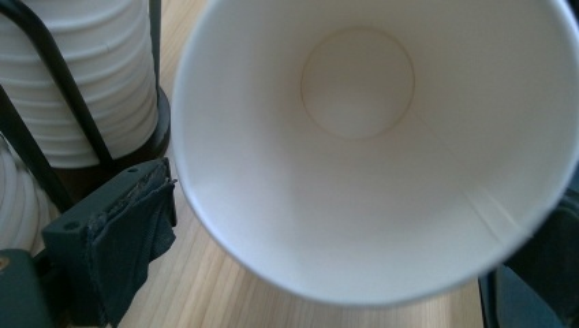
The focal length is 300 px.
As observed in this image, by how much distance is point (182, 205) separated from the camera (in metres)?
0.20

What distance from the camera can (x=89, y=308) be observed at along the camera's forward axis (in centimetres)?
6.1

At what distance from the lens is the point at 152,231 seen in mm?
76

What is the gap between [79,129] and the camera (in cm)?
14.9

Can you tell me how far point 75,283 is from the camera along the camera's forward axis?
5.9 centimetres

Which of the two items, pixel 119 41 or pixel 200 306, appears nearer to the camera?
pixel 119 41

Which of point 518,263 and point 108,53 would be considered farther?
point 108,53

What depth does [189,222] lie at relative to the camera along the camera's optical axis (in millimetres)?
193

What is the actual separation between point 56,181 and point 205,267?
0.303 feet

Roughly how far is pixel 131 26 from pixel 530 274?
165 mm

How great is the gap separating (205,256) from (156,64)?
128 mm

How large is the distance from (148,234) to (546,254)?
9.2 cm

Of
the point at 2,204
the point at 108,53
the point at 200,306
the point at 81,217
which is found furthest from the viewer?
the point at 200,306

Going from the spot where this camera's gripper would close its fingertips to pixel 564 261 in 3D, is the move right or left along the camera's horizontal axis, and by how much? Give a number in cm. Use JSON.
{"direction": "right", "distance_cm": 4.7}

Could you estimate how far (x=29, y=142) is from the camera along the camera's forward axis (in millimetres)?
105

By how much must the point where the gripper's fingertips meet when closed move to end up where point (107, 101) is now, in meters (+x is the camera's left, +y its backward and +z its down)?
(0.100, -0.034, -0.033)

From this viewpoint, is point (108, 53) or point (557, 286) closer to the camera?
point (557, 286)

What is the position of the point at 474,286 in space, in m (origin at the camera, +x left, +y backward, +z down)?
(-0.149, -0.237, 0.098)

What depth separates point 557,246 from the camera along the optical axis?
0.06 meters

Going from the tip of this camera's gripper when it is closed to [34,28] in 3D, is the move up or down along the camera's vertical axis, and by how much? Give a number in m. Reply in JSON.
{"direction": "up", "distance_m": 0.046}

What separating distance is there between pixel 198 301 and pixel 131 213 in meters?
0.12

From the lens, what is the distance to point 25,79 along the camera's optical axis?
118 millimetres

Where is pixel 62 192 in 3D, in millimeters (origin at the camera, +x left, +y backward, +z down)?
(105, -136, 13)

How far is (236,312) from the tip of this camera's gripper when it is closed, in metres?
0.12

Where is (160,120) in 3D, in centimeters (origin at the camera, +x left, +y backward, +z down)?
(9.3, -21.2, -3.1)

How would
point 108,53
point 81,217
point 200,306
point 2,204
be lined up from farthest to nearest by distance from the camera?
point 200,306 → point 108,53 → point 2,204 → point 81,217

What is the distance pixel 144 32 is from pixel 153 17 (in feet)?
0.08
